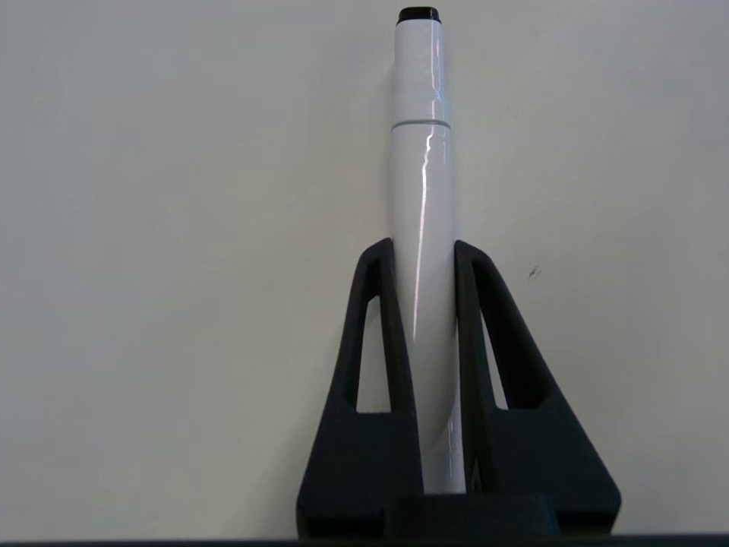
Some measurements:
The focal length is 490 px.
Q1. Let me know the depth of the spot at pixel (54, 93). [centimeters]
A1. The depth is 15.8 centimeters.

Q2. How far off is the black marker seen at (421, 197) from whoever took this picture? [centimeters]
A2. The black marker seen at (421, 197) sits about 11.9 centimeters away.

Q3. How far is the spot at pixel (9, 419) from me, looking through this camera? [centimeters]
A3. 13.3 centimeters from the camera.

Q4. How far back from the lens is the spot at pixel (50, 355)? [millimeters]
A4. Maybe 137 millimeters.

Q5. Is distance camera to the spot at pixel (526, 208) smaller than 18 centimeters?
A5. yes

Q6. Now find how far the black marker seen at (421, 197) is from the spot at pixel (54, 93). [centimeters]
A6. approx 12.3 centimeters

